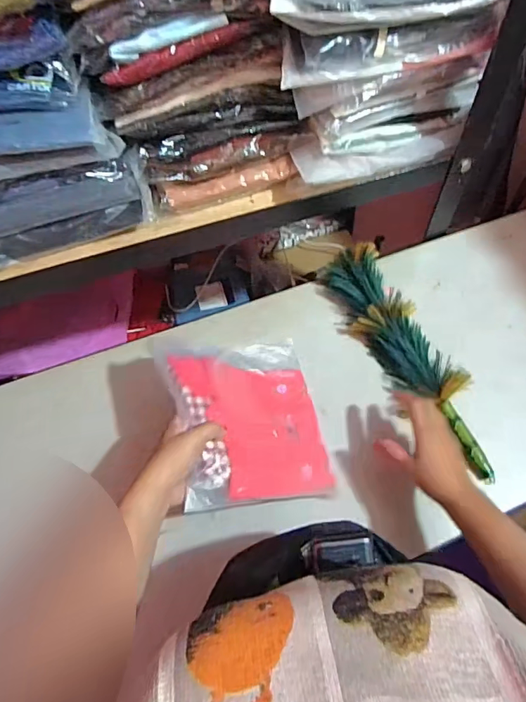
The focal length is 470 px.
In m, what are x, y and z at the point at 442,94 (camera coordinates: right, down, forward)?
(0.273, -0.389, 0.629)

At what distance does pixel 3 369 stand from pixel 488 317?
3.287ft

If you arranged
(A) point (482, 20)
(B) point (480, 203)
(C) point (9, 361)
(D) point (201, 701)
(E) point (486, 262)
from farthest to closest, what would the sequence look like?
(B) point (480, 203)
(C) point (9, 361)
(E) point (486, 262)
(A) point (482, 20)
(D) point (201, 701)

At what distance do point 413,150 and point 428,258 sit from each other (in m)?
0.215

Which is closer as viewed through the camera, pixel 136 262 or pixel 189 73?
pixel 189 73

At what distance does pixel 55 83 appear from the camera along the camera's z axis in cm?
54.3

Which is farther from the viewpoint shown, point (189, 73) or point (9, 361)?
point (9, 361)

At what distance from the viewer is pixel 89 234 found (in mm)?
676

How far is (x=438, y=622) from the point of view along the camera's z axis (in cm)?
30.1

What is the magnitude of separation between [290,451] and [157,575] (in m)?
0.236

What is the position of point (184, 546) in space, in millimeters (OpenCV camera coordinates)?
(-97, 245, 681)

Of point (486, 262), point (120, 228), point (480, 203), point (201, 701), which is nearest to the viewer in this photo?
point (201, 701)

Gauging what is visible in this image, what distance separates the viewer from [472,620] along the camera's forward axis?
11.75 inches

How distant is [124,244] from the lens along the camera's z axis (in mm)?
698

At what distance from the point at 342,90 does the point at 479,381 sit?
19.95 inches

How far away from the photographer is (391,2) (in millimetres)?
442

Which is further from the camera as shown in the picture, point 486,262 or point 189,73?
point 486,262

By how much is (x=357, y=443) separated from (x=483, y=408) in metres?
0.221

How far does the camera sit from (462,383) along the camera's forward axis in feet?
2.208

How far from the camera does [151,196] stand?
0.654m

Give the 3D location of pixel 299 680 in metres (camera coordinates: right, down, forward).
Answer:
(0.023, 0.177, 0.291)

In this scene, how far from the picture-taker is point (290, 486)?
0.634 m

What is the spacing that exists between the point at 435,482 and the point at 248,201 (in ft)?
1.539
